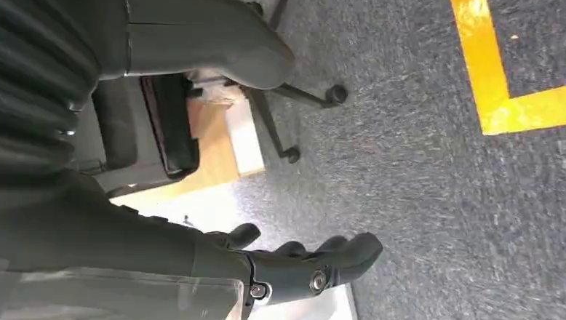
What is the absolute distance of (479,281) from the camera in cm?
73.2

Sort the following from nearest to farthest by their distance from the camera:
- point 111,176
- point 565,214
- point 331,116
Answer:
1. point 565,214
2. point 111,176
3. point 331,116

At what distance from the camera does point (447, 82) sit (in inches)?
27.06

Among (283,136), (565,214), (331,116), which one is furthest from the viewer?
(283,136)

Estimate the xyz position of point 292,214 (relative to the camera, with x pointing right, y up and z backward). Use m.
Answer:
(0.042, -0.252, -1.440)

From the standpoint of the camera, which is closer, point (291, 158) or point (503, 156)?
point (503, 156)

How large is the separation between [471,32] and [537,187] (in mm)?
332

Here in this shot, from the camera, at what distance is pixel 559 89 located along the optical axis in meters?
0.525

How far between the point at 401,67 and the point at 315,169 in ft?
1.722

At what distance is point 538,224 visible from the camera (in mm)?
599

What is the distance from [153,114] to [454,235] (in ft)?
2.618

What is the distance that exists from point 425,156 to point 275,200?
2.925 feet

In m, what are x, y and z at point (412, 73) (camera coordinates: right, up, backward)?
(0.314, 0.209, -0.755)

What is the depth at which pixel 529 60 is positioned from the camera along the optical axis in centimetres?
55.1

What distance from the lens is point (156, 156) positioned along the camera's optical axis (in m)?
0.767

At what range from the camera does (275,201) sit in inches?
61.11

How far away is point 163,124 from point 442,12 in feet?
2.316

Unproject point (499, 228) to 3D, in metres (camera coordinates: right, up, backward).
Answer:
(0.470, -0.150, -0.665)

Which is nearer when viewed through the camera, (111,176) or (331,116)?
(111,176)

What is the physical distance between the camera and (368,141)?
92.9 centimetres

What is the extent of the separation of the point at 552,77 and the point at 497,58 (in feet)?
0.322

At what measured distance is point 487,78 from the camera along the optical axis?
61.7cm

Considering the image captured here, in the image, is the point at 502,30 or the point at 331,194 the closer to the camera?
the point at 502,30
